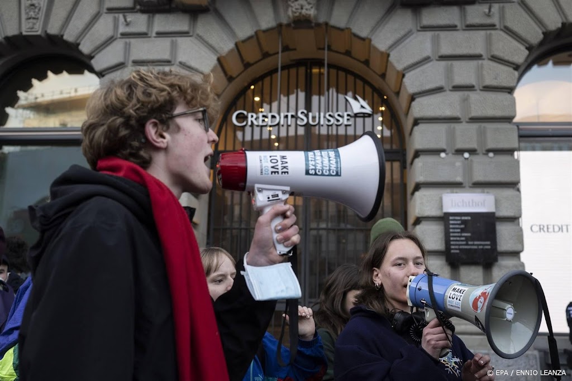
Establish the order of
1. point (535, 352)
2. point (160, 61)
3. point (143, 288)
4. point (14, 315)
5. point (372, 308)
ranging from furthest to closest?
point (160, 61), point (535, 352), point (14, 315), point (372, 308), point (143, 288)

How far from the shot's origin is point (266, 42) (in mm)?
7355

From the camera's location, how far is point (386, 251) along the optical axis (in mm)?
2734

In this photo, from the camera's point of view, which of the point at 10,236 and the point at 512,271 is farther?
the point at 10,236

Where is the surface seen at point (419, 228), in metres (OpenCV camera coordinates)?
(1.59, 0.46, 6.28)

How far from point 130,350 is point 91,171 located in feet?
1.62

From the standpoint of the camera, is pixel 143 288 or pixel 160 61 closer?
pixel 143 288

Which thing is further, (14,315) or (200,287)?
(14,315)

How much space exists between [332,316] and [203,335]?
210 centimetres

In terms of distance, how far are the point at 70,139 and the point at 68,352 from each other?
717 centimetres

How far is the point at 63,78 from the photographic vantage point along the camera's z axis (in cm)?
811

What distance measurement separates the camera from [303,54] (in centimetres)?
782

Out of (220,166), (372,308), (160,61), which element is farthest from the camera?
(160,61)

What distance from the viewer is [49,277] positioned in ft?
4.11

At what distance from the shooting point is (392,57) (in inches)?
269

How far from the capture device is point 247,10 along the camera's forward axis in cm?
705

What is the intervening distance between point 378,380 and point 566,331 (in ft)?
17.5

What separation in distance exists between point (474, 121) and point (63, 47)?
5.83 m

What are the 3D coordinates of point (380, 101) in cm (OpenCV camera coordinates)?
(139, -131, 773)

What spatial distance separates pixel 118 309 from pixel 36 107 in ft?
25.8

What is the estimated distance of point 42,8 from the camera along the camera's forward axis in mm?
7309

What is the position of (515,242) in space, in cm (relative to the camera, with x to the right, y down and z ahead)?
(267, 61, 614)

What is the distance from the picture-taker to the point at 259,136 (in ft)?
25.0
